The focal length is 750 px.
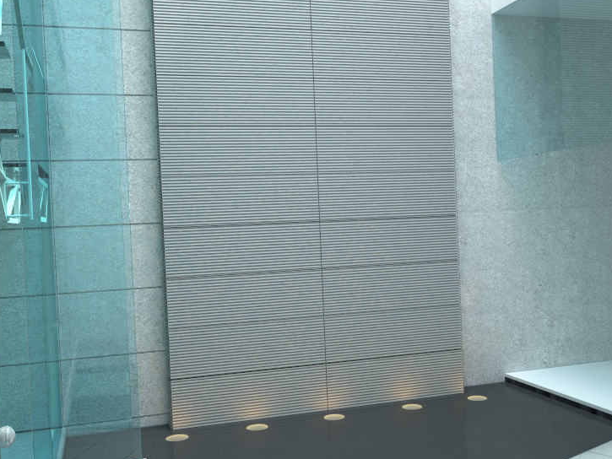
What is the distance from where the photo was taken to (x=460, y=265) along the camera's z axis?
211 inches

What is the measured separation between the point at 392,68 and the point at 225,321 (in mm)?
2000

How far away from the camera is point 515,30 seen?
5.12 metres

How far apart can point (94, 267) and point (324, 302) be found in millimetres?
2239

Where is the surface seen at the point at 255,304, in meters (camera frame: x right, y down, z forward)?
(-0.32, 0.47, 4.77)

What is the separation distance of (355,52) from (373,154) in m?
0.68

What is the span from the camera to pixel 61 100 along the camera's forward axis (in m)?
2.84

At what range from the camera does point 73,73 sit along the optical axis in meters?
2.85

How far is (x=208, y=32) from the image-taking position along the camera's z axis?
4.69m

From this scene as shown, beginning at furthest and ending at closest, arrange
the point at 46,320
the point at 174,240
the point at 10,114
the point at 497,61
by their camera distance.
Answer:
1. the point at 497,61
2. the point at 174,240
3. the point at 46,320
4. the point at 10,114

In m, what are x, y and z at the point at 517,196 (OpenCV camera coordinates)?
(1.57, -0.25, 5.48)

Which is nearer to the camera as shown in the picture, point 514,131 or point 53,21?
point 53,21

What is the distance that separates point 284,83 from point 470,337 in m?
2.24

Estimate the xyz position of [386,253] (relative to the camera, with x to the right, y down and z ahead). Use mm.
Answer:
(539, 161, 4995)

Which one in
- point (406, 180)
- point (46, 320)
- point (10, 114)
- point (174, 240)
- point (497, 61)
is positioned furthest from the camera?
point (497, 61)

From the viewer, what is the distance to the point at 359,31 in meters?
4.96

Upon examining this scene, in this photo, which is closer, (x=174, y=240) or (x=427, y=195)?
(x=174, y=240)

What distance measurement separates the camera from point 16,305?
2.49 metres

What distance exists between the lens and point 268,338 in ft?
15.7

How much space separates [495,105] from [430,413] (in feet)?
7.50

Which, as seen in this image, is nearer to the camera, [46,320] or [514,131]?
[46,320]

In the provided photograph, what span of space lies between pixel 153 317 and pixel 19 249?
2.15 m

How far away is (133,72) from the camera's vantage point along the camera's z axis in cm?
475
